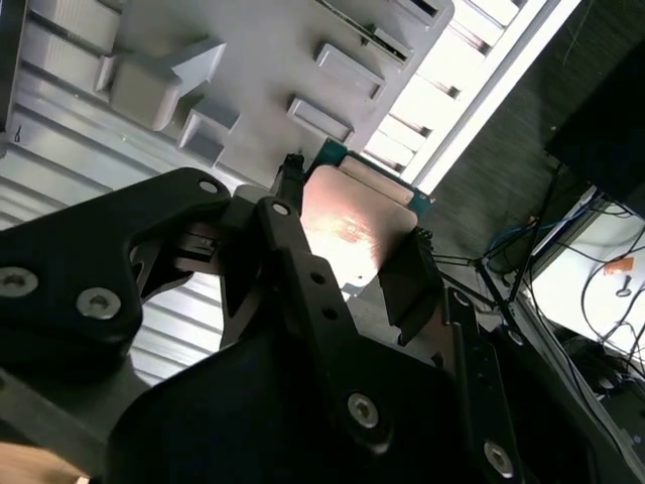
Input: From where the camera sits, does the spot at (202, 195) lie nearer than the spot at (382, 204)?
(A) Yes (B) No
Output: A
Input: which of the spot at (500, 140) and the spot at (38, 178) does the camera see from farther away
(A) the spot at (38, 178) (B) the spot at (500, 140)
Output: B
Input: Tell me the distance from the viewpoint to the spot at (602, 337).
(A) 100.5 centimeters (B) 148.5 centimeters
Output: B
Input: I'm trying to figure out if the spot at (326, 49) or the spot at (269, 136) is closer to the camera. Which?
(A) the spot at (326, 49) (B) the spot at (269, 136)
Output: A
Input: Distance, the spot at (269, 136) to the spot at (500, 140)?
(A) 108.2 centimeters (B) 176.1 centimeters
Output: A
